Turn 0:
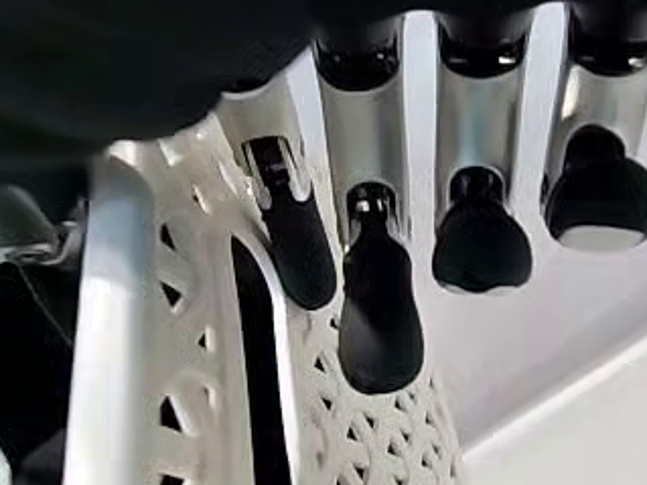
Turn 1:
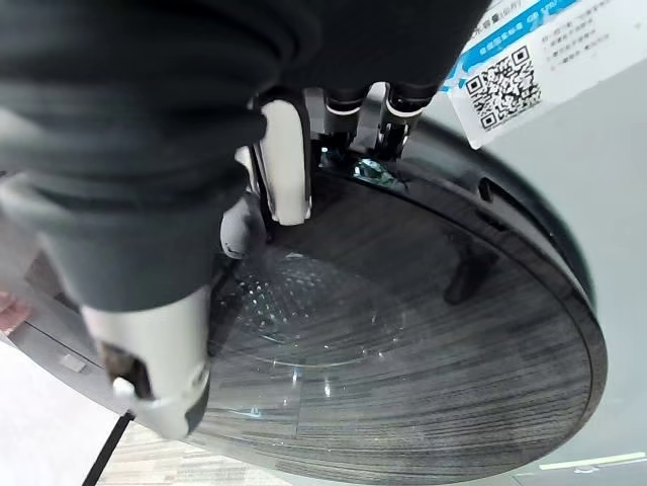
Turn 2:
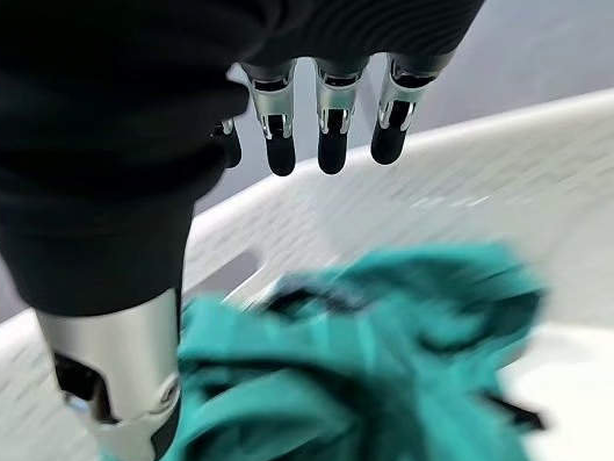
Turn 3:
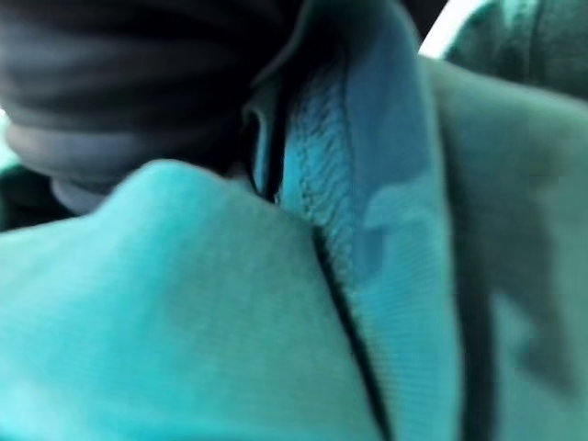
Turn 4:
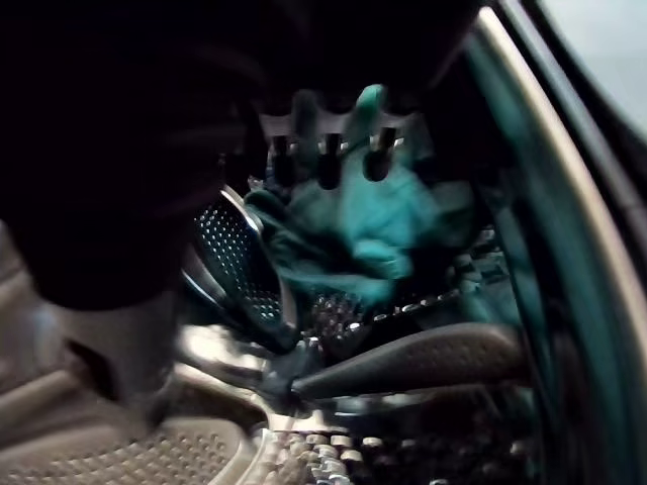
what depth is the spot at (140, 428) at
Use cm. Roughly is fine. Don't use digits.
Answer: ten centimetres
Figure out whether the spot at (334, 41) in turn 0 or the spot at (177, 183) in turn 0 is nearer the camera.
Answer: the spot at (334, 41) in turn 0
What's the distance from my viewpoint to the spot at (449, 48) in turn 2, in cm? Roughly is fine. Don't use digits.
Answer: nine centimetres
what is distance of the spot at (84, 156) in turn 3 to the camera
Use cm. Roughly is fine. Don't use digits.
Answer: seven centimetres
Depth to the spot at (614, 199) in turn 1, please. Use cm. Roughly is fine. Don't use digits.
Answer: seventeen centimetres
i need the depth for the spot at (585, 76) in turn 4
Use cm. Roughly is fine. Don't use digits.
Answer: seven centimetres
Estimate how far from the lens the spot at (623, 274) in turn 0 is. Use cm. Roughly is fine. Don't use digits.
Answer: forty-five centimetres
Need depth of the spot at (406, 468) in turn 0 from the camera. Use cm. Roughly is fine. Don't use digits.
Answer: fifteen centimetres
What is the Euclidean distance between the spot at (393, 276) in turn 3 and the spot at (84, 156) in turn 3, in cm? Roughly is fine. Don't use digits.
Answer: eight centimetres
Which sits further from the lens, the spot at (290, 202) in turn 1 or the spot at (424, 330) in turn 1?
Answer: the spot at (424, 330) in turn 1
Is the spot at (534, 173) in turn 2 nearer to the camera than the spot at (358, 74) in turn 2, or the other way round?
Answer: the spot at (358, 74) in turn 2
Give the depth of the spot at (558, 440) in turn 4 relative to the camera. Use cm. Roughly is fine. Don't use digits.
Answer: eight centimetres
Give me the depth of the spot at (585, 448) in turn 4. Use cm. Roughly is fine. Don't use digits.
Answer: seven centimetres
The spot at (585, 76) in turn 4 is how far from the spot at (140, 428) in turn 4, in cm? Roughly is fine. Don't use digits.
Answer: fifteen centimetres
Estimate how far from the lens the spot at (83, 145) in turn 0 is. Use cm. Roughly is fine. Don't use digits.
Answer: seven centimetres
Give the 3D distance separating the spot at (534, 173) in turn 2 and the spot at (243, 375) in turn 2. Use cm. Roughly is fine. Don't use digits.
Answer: twenty-two centimetres
